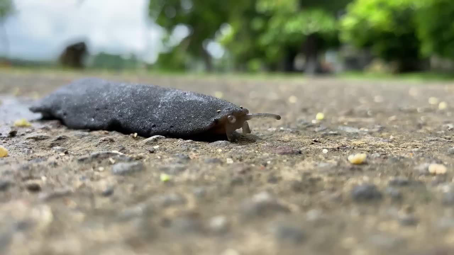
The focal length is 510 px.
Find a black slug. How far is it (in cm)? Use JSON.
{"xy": [144, 110], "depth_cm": 10.7}
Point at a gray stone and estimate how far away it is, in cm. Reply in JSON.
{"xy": [127, 168], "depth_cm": 8.4}
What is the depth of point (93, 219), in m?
0.07
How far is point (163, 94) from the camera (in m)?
0.11
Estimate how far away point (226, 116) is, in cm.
10.0
